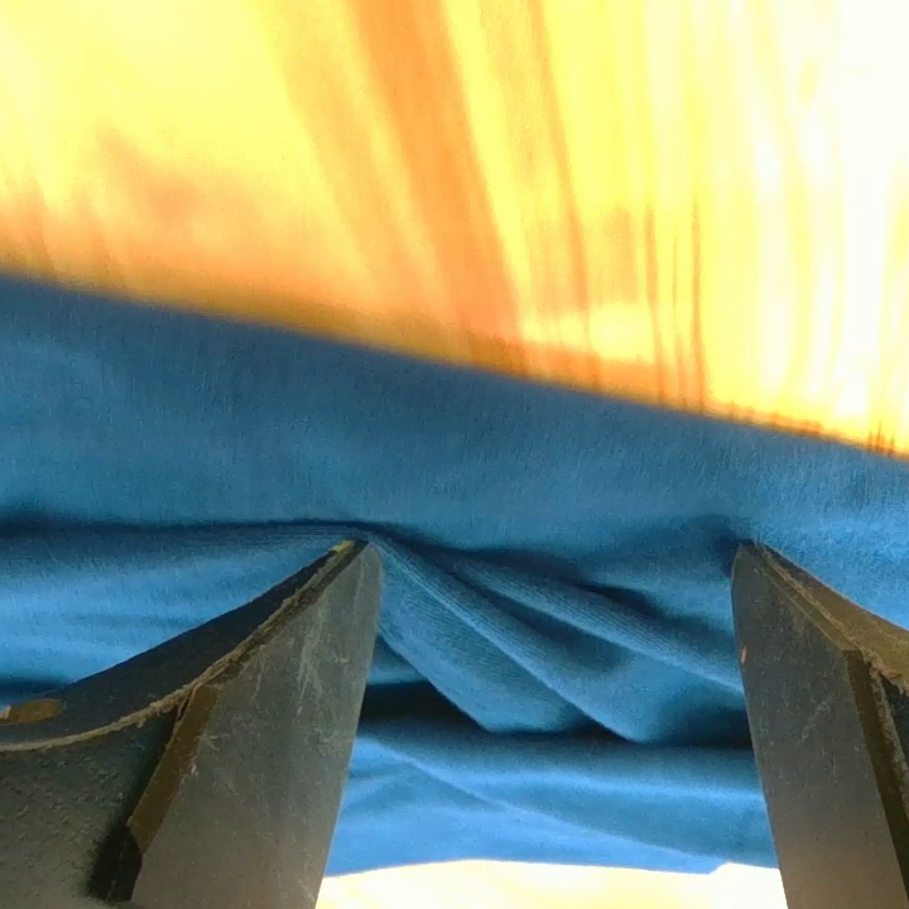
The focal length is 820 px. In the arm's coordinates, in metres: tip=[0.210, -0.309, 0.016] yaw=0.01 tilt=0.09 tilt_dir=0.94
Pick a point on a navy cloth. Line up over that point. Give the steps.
Navy cloth: at (52, 465)
Spot straight below the gripper: (555, 554)
Gap right in the picture ≈ -0.082 m
Gap up in the picture ≈ 0.025 m
Picture right, in the arm's axes = (cos(yaw), sin(yaw)) = (cos(0.01), sin(0.01)) = (1.000, 0.010)
Picture up, in the arm's axes = (-sin(yaw), cos(yaw)) = (-0.010, 1.000)
Move = gap right × picture right + gap up × picture up = -0.082 × (1.000, 0.010) + 0.025 × (-0.010, 1.000) = (-0.082, 0.024) m
New position = tip + move = (0.210, -0.309) + (-0.082, 0.024) = (0.128, -0.285) m
Length of the move = √((-0.082)² + 0.024²) = 0.085 m
Lined up already (within 0.02 m)? 0.085 ≥ 0.02, so no
